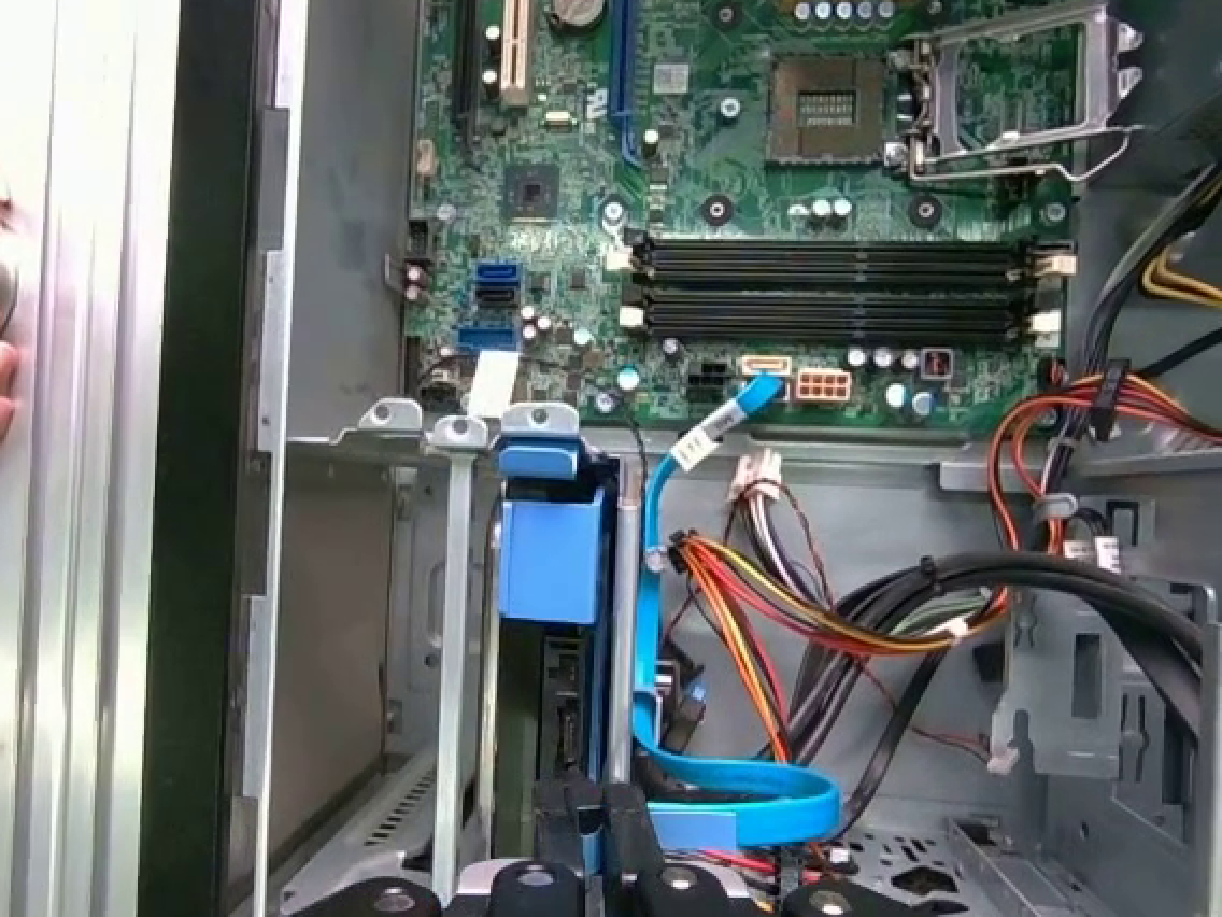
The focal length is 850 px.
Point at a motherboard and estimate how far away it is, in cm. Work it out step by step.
Pixel: (670, 205)
Edge pixels: (414, 182), (1072, 200)
Span in pixels = √((1072 − 414)² + (200 − 182)²) = 658 px
Real span ≈ 24.6 cm
Depth = focal length × real span / span in pixels = 850 × 24.6 / 658 = 31.8 cm
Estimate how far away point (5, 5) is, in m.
0.388
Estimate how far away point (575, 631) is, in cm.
19.3
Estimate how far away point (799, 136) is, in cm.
31.7
